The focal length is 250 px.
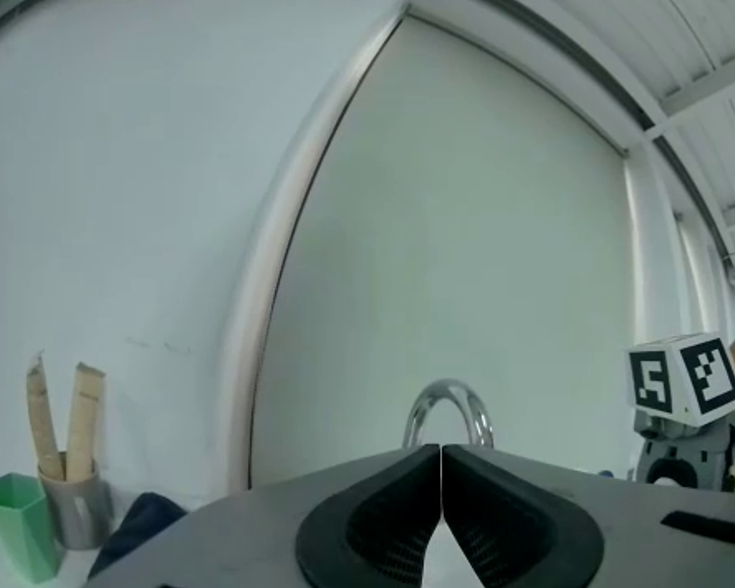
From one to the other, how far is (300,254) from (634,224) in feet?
5.25

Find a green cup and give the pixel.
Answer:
[17, 524]

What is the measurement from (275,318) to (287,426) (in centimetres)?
20.1

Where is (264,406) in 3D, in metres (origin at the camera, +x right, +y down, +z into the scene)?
(-0.198, 0.200, 0.439)

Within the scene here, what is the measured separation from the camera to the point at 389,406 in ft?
1.54

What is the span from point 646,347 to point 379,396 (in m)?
0.44

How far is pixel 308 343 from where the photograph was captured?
47.9cm

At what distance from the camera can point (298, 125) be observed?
0.41 m

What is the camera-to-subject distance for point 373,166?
597 millimetres

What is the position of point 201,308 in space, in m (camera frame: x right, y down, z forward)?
(-0.228, 0.016, 0.330)

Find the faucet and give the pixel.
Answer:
(449, 390)

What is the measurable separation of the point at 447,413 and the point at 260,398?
0.38 m

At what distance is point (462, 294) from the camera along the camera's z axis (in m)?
0.56

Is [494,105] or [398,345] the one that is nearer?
[398,345]

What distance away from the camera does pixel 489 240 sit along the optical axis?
60.7 centimetres

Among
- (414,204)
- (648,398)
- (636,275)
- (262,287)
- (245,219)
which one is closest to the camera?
(648,398)

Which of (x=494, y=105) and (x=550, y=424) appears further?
(x=494, y=105)

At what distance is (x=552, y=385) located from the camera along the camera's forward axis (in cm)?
54.0

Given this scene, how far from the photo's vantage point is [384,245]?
55.1cm
